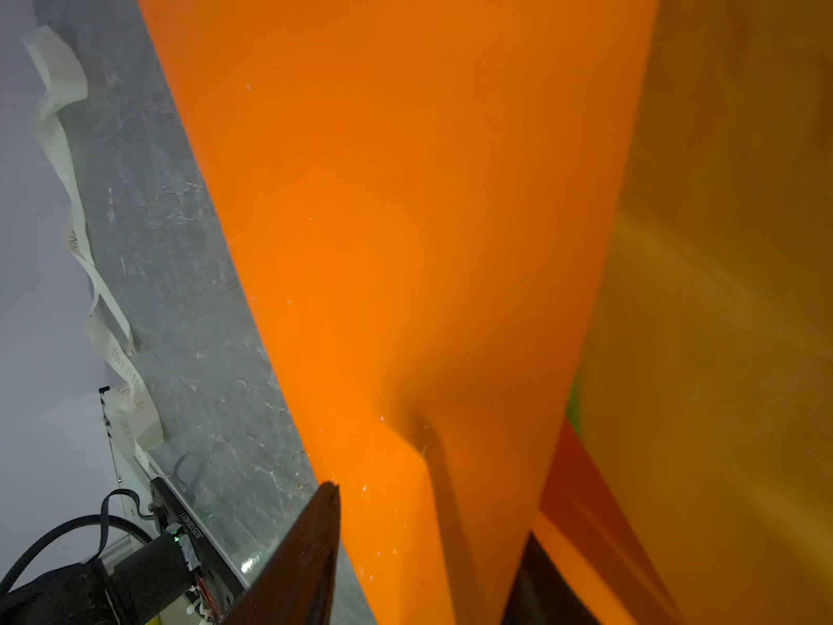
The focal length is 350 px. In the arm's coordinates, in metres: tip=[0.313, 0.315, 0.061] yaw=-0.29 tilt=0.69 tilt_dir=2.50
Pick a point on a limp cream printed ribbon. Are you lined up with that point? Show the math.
Limp cream printed ribbon: pixel (137, 433)
Going straight down, the gripper lands at: (482, 418)
Error right in the picture ≈ -0.380 m
Error up in the picture ≈ -0.147 m
Picture right, in the arm's axes = (cos(yaw), sin(yaw)) = (cos(-0.29), sin(-0.29)) = (0.958, -0.286)
Picture up, in the arm's axes = (-sin(yaw), cos(yaw)) = (0.286, 0.958)
Move = error right × picture right + error up × picture up = -0.380 × (0.958, -0.286) + (-0.147) × (0.286, 0.958) = (-0.406, -0.032) m
Target = tip + move = (0.313, 0.315) + (-0.406, -0.032) = (-0.093, 0.283) m
Distance to move = √((-0.406)² + (-0.032)²) = 0.407 m
Lined up (within 0.02 m)? 0.407 ≥ 0.02, so no
